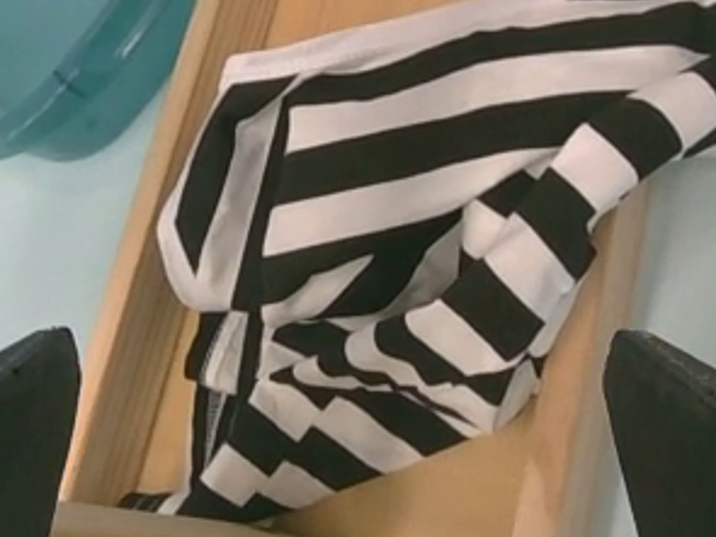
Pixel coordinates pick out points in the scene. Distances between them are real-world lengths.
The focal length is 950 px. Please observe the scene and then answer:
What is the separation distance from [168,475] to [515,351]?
8.49 inches

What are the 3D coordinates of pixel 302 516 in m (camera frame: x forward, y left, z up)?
(0.428, 0.025, -0.110)

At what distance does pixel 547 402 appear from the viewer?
352mm

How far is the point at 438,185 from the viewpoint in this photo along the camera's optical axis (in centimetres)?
34.9

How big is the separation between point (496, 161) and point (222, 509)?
19.0 cm

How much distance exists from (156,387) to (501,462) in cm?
17.9

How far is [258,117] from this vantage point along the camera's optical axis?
1.268 ft

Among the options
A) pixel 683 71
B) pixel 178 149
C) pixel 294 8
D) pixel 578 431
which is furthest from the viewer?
pixel 294 8

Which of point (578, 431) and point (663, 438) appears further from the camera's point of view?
point (578, 431)

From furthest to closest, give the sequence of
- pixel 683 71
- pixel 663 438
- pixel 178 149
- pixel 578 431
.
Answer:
pixel 178 149 > pixel 578 431 > pixel 683 71 > pixel 663 438

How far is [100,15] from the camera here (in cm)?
47.6

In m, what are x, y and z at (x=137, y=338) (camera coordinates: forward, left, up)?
(0.462, 0.107, -0.034)

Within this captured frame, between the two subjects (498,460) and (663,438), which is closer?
(663,438)

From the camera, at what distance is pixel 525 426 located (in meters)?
0.398

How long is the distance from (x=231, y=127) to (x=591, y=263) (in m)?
0.154

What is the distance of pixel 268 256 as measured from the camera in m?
0.386

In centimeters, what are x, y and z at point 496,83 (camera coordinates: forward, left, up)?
(34.7, -5.1, 6.8)

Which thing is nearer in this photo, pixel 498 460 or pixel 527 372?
pixel 527 372

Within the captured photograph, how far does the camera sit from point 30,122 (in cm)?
47.7

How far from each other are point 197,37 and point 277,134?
0.132m

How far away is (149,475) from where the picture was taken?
472 mm

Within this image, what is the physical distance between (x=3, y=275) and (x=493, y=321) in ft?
1.172

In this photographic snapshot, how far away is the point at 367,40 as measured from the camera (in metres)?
0.377
